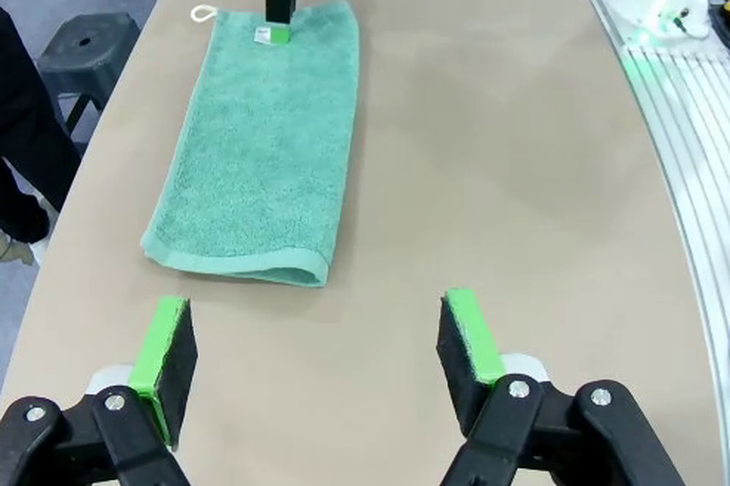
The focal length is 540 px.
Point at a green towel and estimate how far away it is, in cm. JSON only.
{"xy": [253, 189], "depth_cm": 49.0}
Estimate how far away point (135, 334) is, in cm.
41.0
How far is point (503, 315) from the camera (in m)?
0.397
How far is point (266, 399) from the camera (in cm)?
37.2
